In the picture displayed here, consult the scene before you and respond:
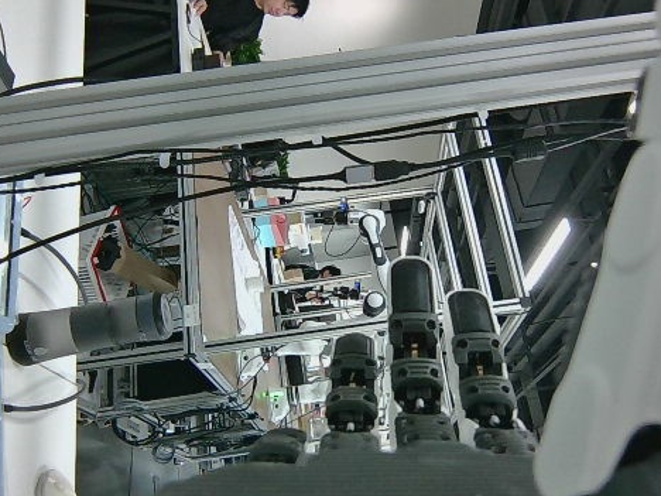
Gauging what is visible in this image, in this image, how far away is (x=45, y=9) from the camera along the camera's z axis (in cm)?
135.1

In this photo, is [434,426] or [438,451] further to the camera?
[434,426]

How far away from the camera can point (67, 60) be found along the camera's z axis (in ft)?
4.617

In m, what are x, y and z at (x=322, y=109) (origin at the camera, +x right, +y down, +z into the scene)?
(-0.006, -0.113, 0.541)

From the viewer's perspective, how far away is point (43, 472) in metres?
1.022

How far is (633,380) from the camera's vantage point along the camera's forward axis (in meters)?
0.105

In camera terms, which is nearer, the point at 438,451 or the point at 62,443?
the point at 438,451

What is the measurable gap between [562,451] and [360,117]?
456mm

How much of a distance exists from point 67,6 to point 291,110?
1149 millimetres

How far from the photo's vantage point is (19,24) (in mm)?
1209

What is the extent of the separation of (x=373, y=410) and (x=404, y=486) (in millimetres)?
82

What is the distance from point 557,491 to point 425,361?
0.113m

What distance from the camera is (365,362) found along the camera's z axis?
21.7 centimetres

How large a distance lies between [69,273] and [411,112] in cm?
90.0

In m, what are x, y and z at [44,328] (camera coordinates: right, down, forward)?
(-0.426, 0.120, 0.987)

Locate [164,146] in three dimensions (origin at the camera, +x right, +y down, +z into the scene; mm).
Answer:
(-137, -84, 553)

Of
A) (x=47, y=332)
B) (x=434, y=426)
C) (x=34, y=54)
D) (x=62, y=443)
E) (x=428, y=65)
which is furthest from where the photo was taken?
(x=34, y=54)

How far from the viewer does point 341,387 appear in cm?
22.2

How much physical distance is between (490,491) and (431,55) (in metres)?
0.462

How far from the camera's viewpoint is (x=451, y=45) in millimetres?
547

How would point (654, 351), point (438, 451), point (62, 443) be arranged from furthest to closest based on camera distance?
1. point (62, 443)
2. point (438, 451)
3. point (654, 351)

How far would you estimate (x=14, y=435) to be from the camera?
0.965 metres
